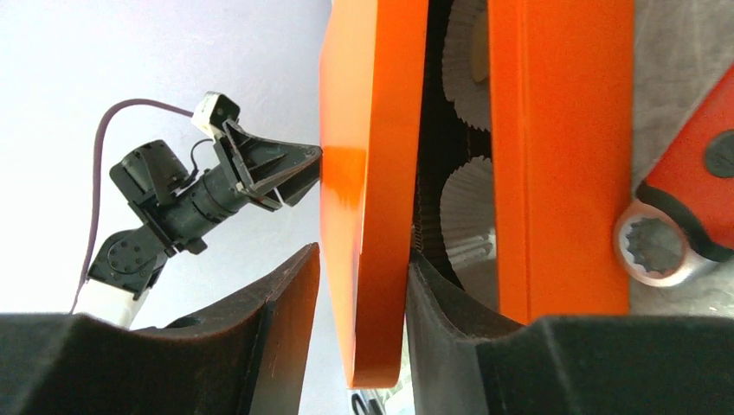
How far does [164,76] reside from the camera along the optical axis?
0.590 m

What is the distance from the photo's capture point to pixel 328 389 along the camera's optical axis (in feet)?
2.660

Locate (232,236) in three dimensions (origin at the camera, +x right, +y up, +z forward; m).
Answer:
(-0.255, -0.055, 0.676)

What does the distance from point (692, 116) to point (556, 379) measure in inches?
5.20

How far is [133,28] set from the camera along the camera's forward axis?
564 mm

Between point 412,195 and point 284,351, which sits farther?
point 412,195

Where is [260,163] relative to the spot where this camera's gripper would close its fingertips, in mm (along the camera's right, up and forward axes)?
(-119, 65, 263)

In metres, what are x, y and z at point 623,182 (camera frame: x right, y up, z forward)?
(0.097, 0.009, 0.144)

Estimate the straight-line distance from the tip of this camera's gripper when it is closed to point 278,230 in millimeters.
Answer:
578

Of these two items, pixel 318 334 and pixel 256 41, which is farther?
pixel 318 334

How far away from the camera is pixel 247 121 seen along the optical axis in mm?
642

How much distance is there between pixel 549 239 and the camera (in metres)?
0.138

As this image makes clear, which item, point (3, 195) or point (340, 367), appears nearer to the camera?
point (3, 195)

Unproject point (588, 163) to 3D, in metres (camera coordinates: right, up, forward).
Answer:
(0.080, 0.016, 0.139)

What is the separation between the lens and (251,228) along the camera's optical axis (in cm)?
68.4

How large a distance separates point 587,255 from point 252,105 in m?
0.605

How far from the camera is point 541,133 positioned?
133mm

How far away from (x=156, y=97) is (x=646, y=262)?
667 millimetres

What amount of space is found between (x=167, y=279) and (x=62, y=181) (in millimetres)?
221

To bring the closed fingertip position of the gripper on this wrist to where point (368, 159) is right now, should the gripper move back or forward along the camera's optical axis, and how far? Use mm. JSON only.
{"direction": "back", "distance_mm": 33}

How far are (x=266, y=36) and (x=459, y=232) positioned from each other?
1.715 ft

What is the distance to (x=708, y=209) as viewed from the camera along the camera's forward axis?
111 mm

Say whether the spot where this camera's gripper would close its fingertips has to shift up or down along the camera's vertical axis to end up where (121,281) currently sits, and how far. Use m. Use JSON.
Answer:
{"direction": "down", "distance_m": 0.065}

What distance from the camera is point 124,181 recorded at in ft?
1.379

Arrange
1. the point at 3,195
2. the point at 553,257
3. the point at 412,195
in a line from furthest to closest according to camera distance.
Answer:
the point at 3,195
the point at 553,257
the point at 412,195

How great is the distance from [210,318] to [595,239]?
0.449 ft

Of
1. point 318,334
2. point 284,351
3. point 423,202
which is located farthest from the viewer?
point 318,334
